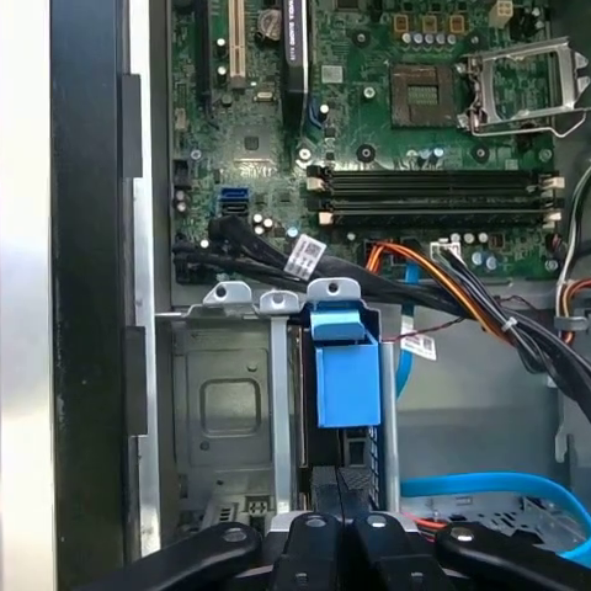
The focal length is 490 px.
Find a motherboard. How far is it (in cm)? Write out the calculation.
Location: (321, 122)
Edge pixels: (172, 140), (553, 140)
Apparent size = 553 - 172 = 381 px
Physical size ≈ 24.2 cm
Distance = focal length · physical size / apparent size = 490 · 24.2 / 381 = 31.1 cm
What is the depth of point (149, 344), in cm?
14.5
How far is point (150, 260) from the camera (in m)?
0.146
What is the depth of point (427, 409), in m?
0.322
